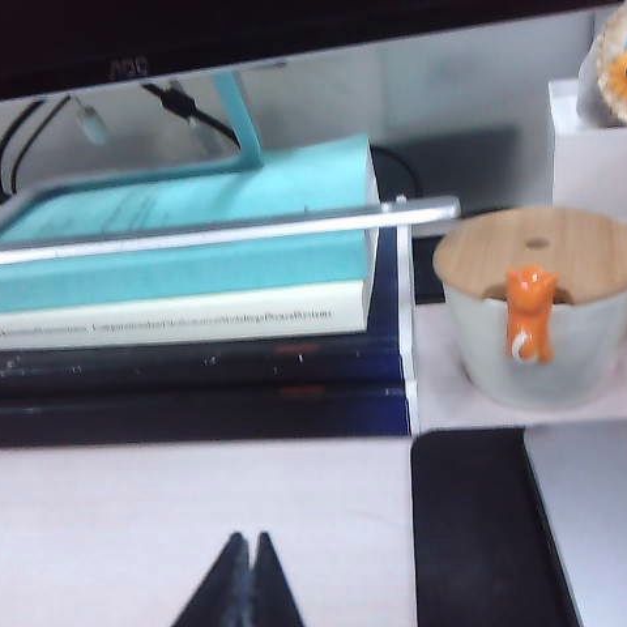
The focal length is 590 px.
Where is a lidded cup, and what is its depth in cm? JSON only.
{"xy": [538, 314], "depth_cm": 26.4}
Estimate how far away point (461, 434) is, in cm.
31.2
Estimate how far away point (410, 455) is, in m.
0.307
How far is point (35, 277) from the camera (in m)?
0.347
